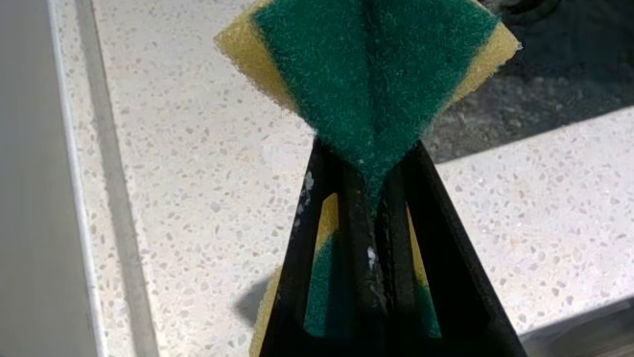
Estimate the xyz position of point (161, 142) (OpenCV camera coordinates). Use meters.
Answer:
(-0.090, -0.021, 0.361)

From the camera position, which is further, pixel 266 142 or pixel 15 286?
pixel 266 142

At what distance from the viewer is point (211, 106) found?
1.226 ft

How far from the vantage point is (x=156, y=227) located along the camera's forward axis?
33.7 cm

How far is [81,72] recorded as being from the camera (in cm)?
33.3

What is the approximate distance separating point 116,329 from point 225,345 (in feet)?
0.20

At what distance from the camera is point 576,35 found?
663 millimetres

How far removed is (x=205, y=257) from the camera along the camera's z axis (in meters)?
0.33

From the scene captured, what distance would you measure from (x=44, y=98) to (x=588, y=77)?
1.752ft

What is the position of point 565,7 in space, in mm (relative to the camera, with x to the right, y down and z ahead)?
(272, -188, 684)

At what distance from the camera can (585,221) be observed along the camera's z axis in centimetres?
34.0

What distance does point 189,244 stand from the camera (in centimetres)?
33.3

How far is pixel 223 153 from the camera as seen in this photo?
1.176ft

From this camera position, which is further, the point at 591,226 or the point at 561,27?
the point at 561,27

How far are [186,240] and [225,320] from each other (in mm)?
49

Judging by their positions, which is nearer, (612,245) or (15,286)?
(15,286)

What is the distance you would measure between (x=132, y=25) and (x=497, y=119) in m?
0.36
